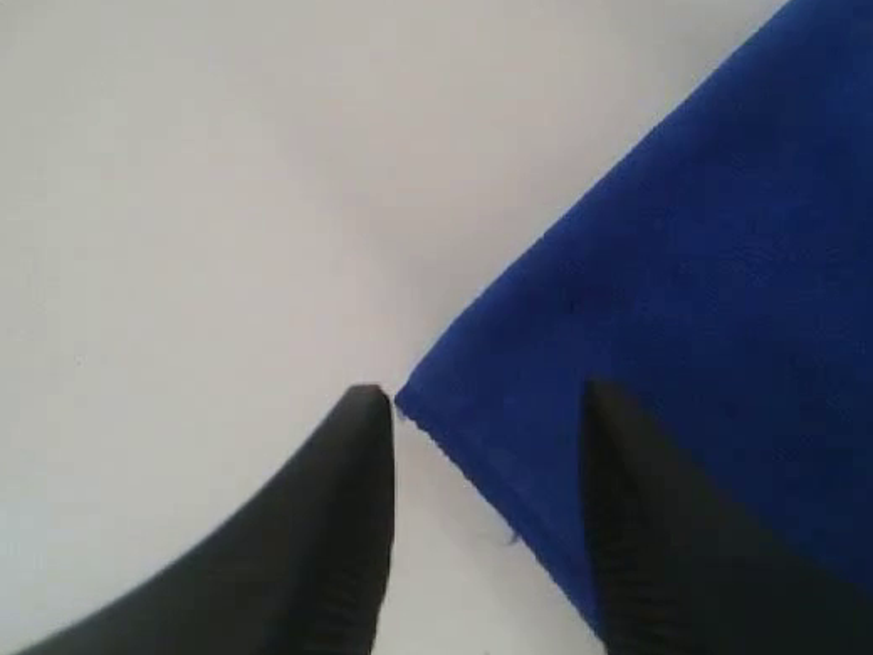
Would you say the towel at (x=779, y=261) is less than 0.057 m from the gripper's fingertips?
Answer: no
